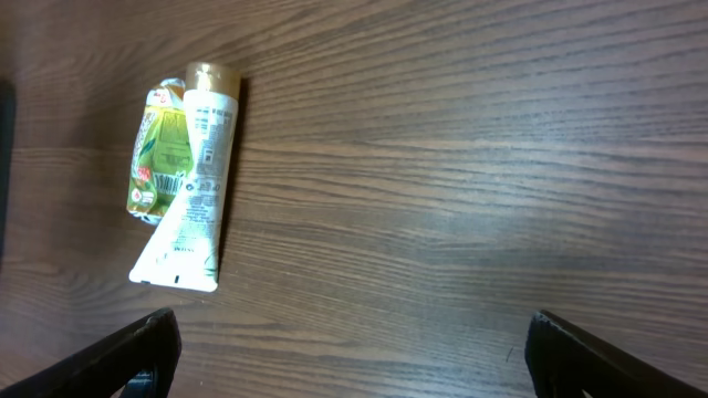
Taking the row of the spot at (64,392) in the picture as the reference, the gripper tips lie above it.
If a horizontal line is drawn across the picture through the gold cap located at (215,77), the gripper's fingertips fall below it.
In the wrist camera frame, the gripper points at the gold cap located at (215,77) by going up.
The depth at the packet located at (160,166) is 0.34 m.
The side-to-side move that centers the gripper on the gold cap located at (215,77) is 0.12 m left.
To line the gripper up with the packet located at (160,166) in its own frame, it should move 0.18 m left and 0.04 m down.
